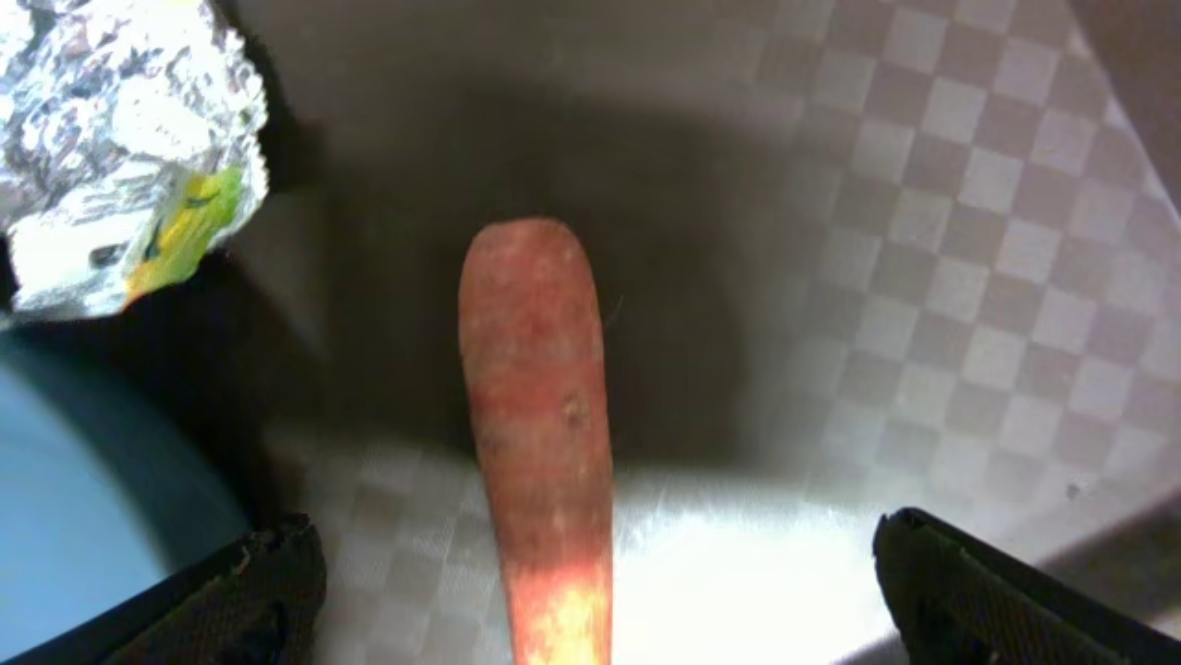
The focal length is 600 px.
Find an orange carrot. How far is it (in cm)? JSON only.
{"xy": [530, 333], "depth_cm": 11.4}
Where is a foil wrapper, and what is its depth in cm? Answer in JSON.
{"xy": [133, 98], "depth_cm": 13.3}
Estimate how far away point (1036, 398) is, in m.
0.135
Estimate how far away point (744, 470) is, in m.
0.139
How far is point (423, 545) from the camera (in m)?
0.143
